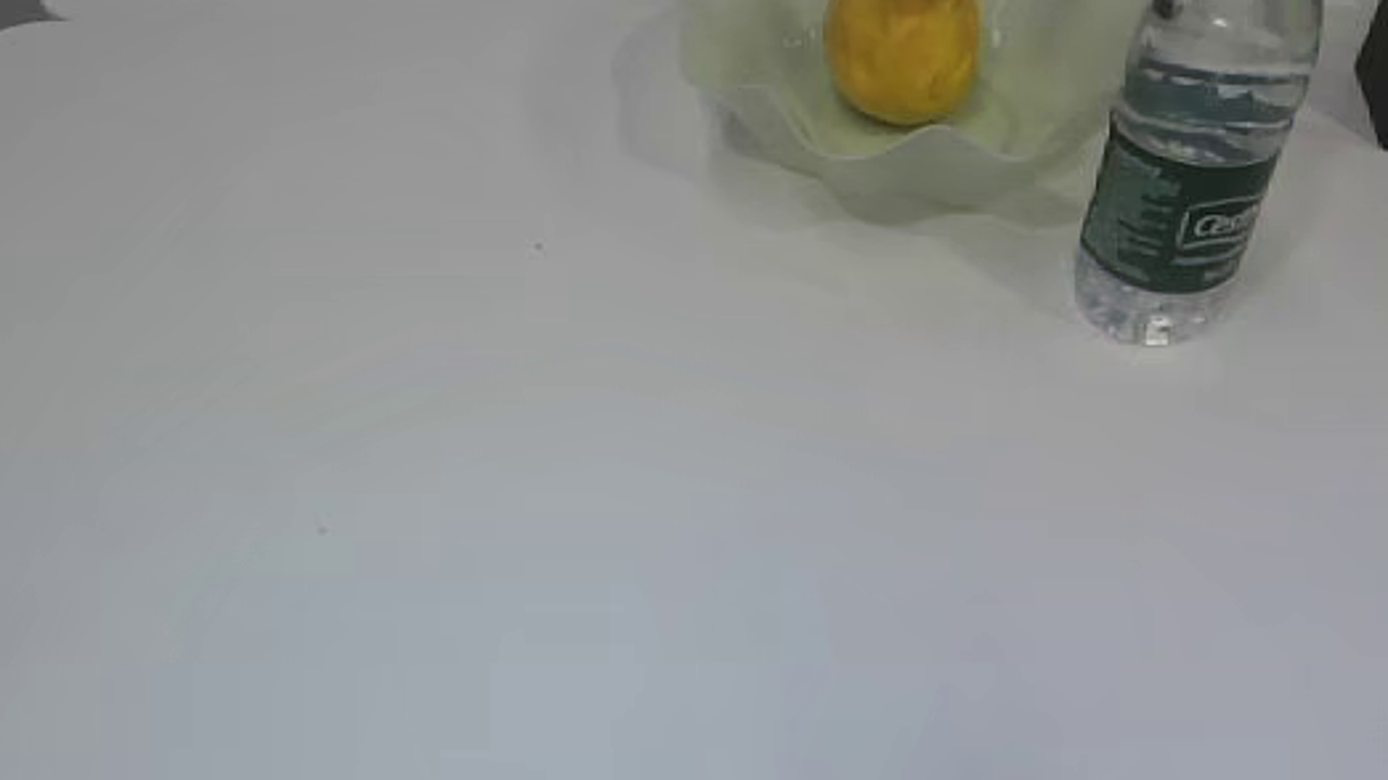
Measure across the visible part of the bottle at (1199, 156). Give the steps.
Real size ≈ 5.8 cm
Opposite edges: (1107, 126), (1271, 179)
Size in the image = √((1271 − 1107)² + (179 − 126)²) = 172 px
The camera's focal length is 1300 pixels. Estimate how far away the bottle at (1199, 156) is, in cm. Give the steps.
Distance from the camera = focal length × real size ÷ size in the image = 1300 × 5.8 ÷ 172 = 43.8 cm
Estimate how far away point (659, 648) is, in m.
0.405
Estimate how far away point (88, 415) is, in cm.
46.3
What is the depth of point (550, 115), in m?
0.588
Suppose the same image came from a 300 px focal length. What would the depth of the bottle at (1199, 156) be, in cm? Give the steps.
Distance from the camera = focal length × real size ÷ size in the image = 300 × 5.8 ÷ 172 = 10.1 cm
